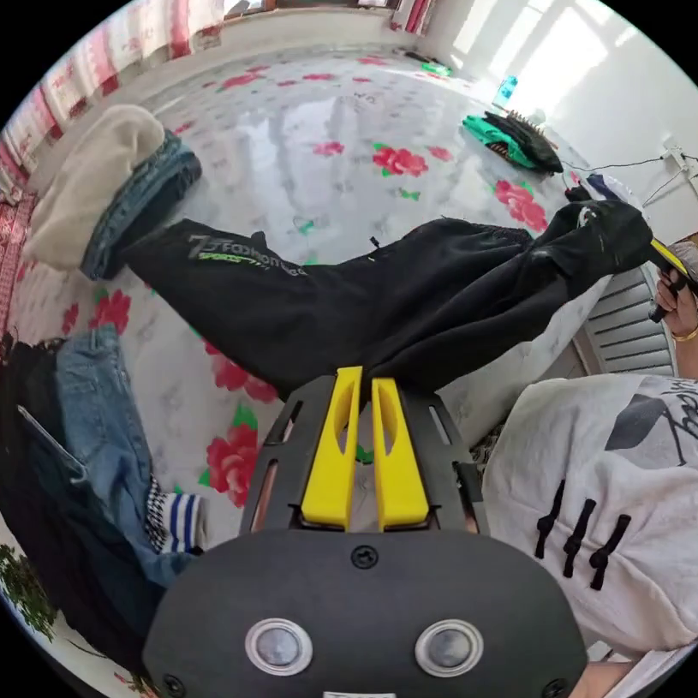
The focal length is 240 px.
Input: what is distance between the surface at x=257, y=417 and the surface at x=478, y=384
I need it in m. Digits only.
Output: 0.32
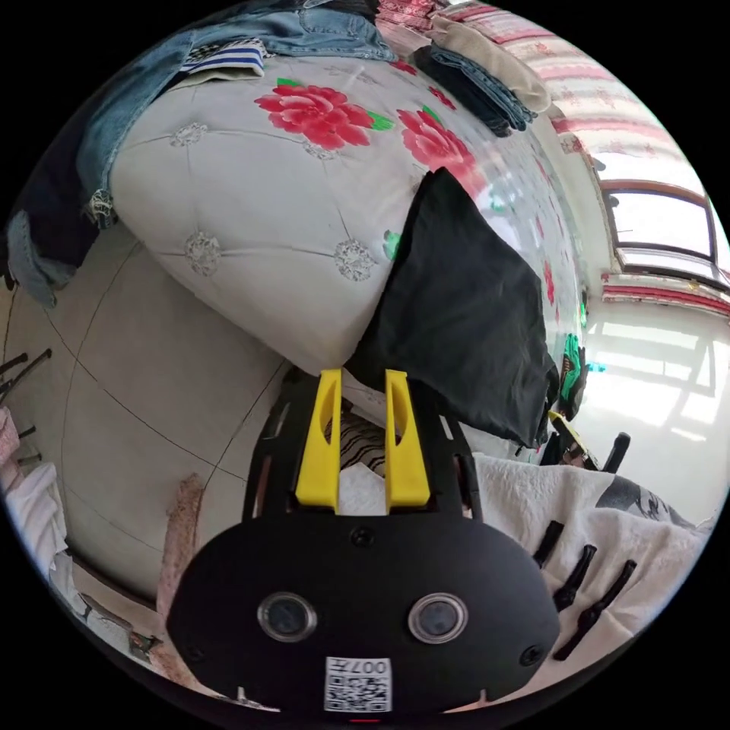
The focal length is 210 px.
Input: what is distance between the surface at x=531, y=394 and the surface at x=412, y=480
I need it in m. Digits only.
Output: 0.40
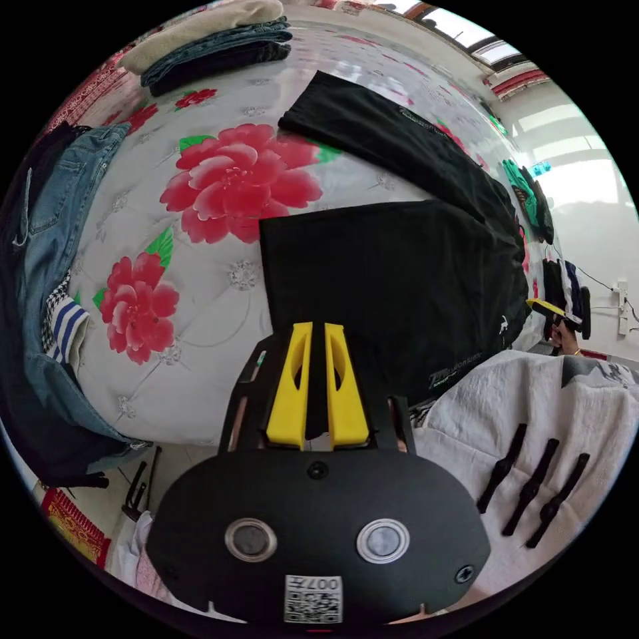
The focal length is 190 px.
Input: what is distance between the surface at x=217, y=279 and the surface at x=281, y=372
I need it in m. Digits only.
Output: 0.12
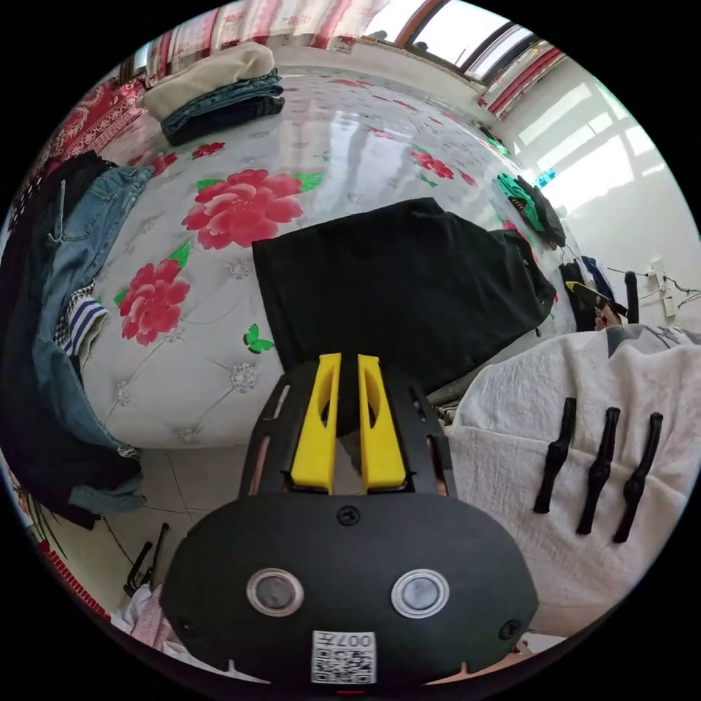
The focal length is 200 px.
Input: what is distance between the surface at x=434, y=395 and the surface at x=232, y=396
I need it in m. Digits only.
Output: 0.25
